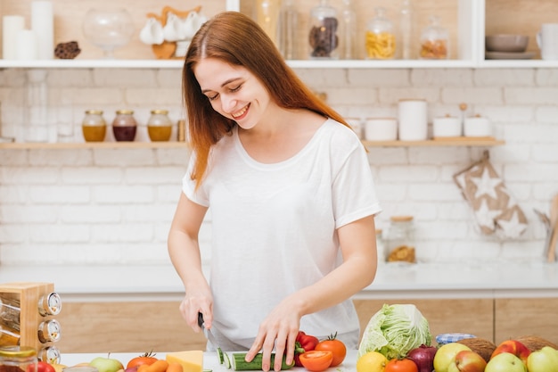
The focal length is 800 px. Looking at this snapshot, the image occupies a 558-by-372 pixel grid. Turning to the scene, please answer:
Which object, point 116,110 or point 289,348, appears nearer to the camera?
point 289,348

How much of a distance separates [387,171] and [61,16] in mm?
1731

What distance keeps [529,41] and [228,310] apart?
2393 millimetres

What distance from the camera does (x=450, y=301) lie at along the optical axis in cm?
332

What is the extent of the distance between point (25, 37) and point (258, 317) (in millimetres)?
2022

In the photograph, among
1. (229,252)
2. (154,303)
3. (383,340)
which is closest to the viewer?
(383,340)

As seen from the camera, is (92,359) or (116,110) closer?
(92,359)

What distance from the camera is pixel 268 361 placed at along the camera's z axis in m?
1.80

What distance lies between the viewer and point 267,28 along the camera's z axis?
11.7 feet

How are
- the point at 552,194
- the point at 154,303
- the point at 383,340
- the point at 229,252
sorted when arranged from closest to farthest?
the point at 383,340 < the point at 229,252 < the point at 154,303 < the point at 552,194

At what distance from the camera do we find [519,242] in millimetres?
3926

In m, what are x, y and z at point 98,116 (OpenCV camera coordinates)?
(-0.84, -0.32, 3.71)

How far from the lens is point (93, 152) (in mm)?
3887

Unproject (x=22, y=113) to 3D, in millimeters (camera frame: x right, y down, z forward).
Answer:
(-1230, -347, 3850)

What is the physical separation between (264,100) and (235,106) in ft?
0.31

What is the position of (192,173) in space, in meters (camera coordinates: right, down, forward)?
(-0.24, -0.04, 2.28)

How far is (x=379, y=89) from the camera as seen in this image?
3889 millimetres

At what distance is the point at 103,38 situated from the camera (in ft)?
11.8

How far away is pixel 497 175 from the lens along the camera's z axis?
3.86m

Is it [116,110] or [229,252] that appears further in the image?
[116,110]

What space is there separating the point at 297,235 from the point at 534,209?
2.15 m

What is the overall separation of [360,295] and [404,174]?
0.83 metres

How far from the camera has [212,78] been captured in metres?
2.01
